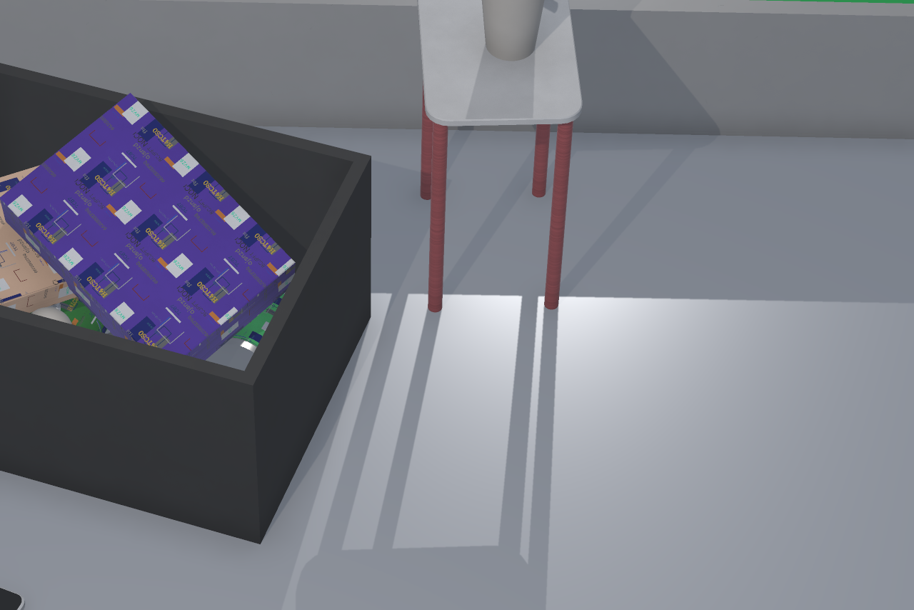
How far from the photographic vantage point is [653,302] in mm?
2585

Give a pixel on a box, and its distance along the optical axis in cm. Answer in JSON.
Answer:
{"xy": [148, 236], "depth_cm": 230.7}

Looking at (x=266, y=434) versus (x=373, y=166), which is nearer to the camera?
(x=266, y=434)

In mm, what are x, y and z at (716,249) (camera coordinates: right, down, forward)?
(264, -56, 2637)

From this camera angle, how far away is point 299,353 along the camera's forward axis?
232.8 cm

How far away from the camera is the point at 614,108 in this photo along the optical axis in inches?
107.51

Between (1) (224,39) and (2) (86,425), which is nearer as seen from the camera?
(2) (86,425)

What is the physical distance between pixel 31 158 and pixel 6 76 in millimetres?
104

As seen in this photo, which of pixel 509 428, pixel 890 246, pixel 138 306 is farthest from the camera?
pixel 890 246

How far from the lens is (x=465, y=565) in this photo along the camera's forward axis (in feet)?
7.73

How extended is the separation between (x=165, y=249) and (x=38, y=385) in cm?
16.5

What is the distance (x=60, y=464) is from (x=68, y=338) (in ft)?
0.60

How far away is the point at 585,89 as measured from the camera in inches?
106.75

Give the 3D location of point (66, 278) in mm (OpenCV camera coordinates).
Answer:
(-350, -23, 2323)

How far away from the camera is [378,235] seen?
2638mm

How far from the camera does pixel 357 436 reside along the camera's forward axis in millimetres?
2455

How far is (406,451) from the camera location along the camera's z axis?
2.44 meters

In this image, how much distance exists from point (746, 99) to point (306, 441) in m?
0.63
